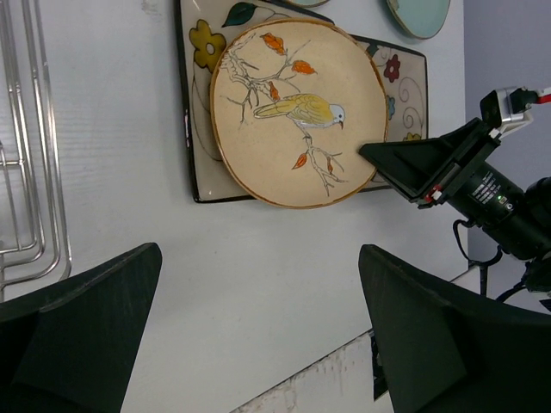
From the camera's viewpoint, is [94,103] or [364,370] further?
[364,370]

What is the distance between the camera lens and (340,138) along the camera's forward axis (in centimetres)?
37.6

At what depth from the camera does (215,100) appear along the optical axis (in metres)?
0.320

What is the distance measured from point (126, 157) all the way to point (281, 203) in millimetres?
155

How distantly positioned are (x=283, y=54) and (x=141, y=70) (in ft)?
0.468

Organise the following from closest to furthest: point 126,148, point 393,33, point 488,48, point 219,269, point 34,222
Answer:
point 34,222
point 126,148
point 219,269
point 393,33
point 488,48

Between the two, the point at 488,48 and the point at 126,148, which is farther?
the point at 488,48

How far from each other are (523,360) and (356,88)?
1.215ft

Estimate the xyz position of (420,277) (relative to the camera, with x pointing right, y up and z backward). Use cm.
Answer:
(4.5, -2.0, -10.1)

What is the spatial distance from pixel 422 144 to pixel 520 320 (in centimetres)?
32.6

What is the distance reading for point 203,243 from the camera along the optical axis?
355 millimetres

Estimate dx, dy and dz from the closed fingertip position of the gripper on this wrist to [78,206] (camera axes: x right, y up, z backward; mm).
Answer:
(-159, 21, -135)

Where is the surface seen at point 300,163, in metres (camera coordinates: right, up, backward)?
(0.030, 0.052, -0.361)

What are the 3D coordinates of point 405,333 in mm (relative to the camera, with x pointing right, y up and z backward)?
(40, -36, -99)

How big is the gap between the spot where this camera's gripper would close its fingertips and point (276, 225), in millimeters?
260

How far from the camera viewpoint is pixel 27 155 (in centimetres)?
26.1

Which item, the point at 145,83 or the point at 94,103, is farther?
the point at 145,83

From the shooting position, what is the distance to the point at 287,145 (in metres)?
0.356

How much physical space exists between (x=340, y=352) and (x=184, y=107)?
0.399 metres

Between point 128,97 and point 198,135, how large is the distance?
69 mm

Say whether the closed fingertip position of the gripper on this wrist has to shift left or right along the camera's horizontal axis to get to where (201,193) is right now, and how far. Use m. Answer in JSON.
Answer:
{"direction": "left", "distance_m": 0.064}

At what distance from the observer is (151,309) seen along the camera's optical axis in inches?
12.91

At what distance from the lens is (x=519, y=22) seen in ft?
2.041

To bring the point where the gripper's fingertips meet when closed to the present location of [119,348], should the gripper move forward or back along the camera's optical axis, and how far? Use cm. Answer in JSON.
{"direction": "back", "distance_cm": 3.9}

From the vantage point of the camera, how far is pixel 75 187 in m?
0.282

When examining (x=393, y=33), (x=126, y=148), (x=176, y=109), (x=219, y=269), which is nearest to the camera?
(x=126, y=148)

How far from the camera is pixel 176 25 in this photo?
0.304m
